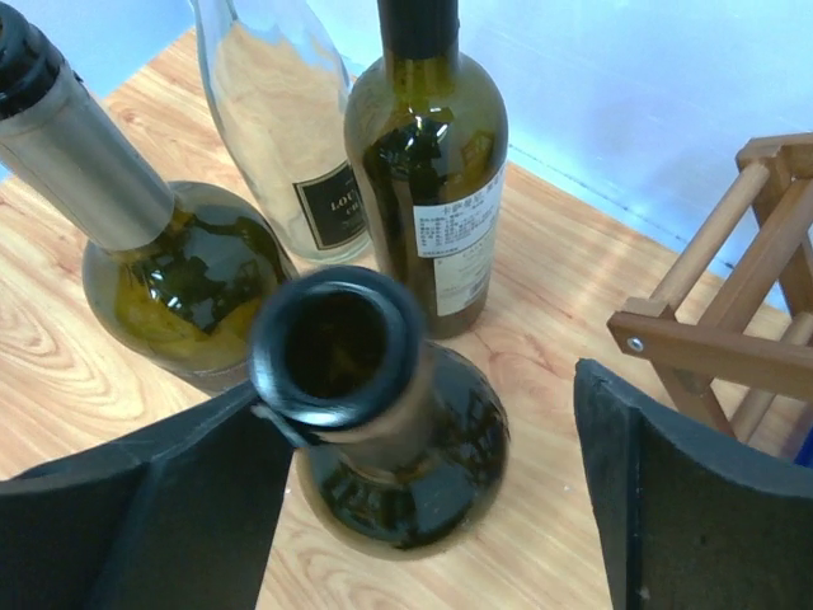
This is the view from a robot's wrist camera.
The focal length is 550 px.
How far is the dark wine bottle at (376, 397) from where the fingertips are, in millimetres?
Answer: 60 mm
